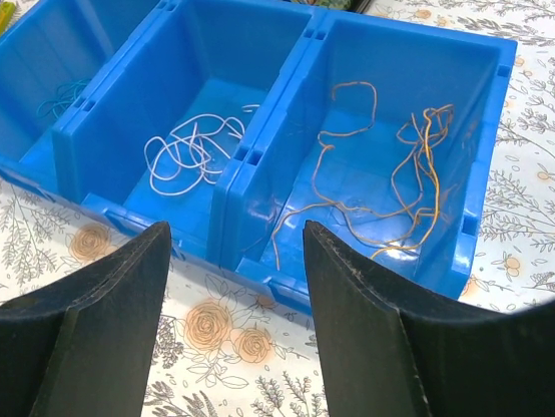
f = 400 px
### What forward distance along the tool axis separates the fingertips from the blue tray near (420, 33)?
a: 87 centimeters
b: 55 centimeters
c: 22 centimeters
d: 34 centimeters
c: 22 centimeters

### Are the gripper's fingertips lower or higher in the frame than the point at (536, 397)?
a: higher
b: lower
a: higher

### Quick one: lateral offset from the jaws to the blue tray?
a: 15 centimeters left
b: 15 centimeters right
b: 15 centimeters right

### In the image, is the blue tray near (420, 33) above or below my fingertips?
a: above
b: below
a: above

